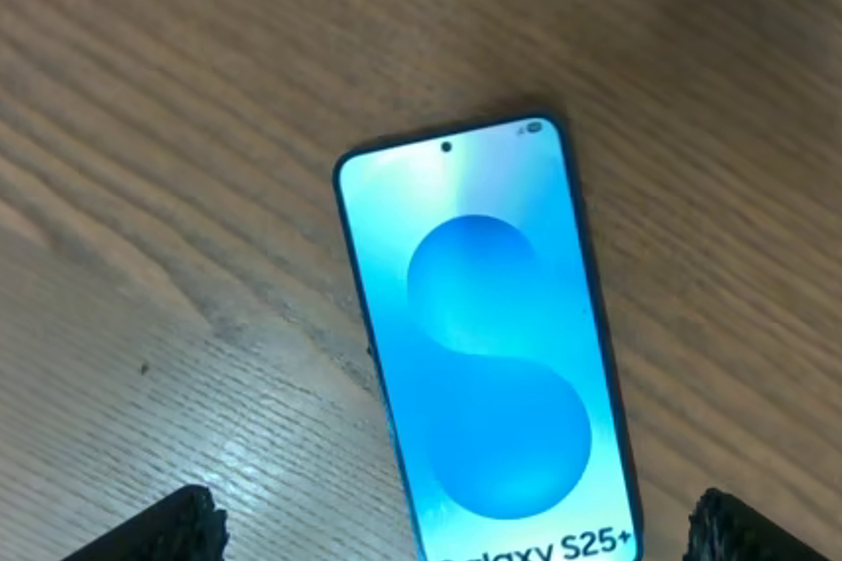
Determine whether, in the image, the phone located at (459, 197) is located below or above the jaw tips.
above
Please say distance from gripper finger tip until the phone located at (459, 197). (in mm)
128
